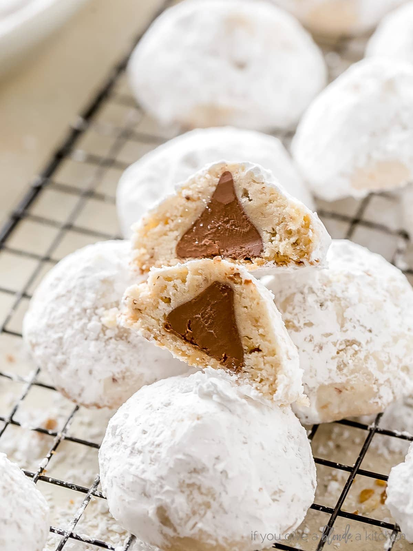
Comparing the cookie cut in half @ (230, 222) with the round white cookie @ (195, 158), the nearer to the camera is the cookie cut in half.
Going straight from the brown chocolate triangle @ (221, 228) to the round white cookie @ (195, 158) covers 2 inches.
Judging by eye, the brown chocolate triangle @ (221, 228) is 10 inches from the camera.
